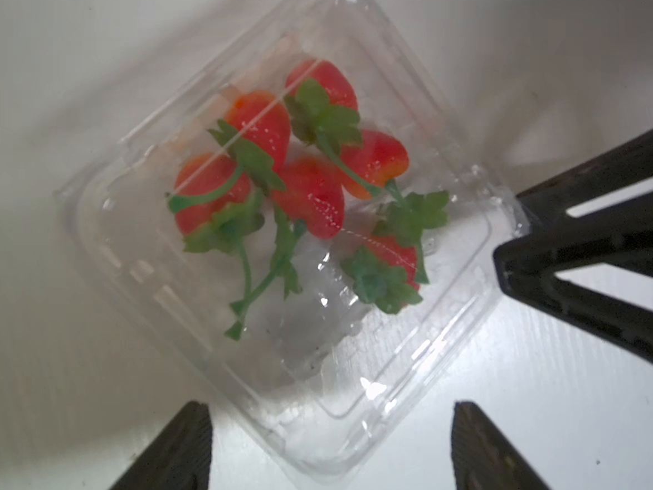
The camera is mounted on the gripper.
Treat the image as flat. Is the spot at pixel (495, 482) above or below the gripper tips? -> below
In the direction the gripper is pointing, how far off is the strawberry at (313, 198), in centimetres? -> 5.0 cm
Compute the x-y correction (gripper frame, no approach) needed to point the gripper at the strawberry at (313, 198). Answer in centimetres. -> 0.6 cm left, 3.5 cm up
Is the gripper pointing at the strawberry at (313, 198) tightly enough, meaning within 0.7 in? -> no
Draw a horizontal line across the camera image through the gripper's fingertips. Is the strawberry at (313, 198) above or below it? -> above
